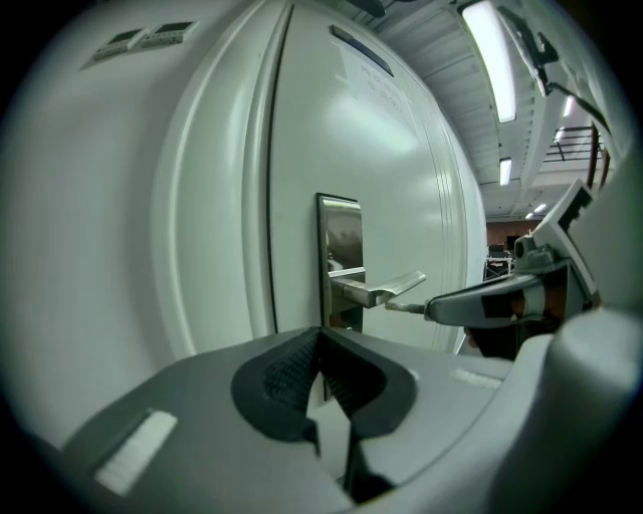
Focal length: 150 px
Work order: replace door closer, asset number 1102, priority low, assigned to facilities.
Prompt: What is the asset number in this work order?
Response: 1102

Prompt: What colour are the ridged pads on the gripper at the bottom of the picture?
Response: Black

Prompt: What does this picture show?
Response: A wide-angle view past a grey gripper with dark pads shows a pale door with a metal lever, a mechanical arm reaching toward it, and a large room with ceiling lights behind.

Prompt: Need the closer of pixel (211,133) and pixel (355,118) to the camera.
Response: Pixel (211,133).

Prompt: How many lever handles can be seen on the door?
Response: One

